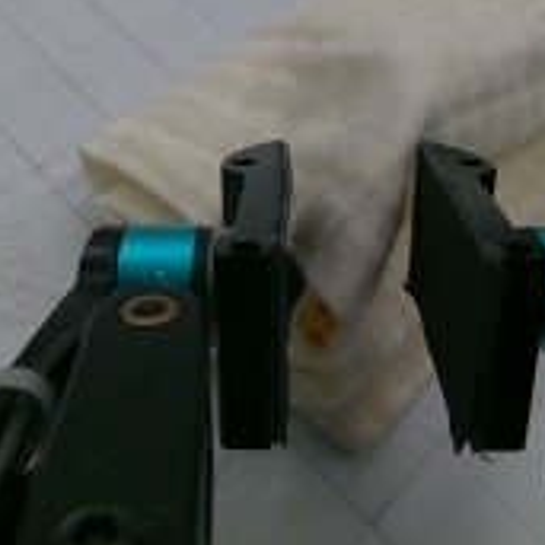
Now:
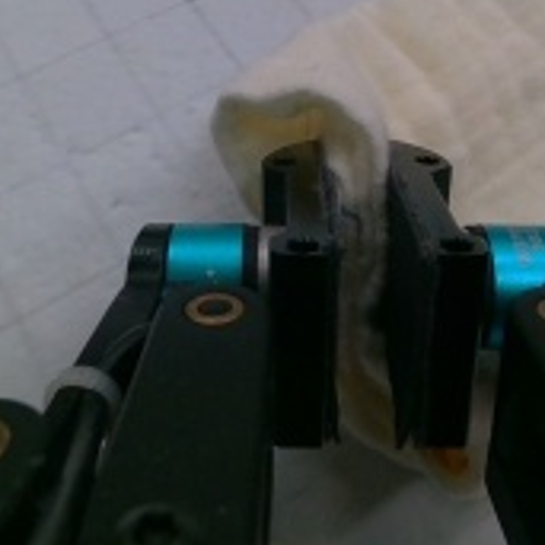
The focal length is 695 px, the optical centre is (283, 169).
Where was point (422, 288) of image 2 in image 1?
on the gripper
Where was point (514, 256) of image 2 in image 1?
moved
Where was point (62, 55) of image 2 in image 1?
out of view
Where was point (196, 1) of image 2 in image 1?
out of view
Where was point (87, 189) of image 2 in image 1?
out of view
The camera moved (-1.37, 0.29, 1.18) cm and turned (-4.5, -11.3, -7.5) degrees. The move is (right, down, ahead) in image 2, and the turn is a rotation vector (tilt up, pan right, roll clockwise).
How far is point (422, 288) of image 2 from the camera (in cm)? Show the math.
Same point in image 1: it moves with the camera, so can't triangulate
Depth by eye ≈ 7.8 cm
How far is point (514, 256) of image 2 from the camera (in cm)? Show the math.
Same point in image 1: it moved, so can't triangulate
Depth by eye ≈ 7.9 cm
